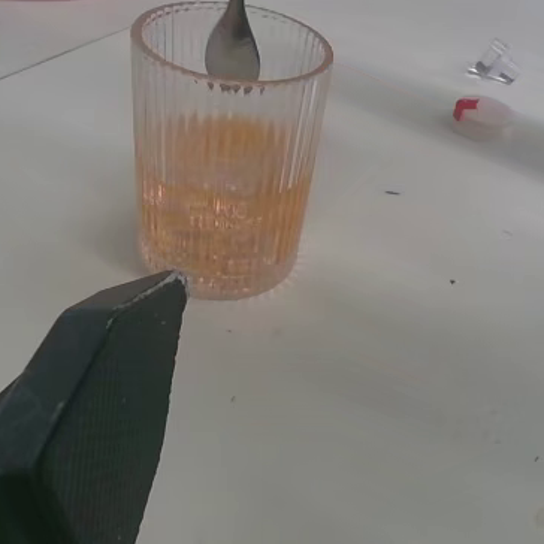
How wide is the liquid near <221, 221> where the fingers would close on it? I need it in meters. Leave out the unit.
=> 0.061
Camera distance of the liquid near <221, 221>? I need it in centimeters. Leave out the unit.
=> 21.1
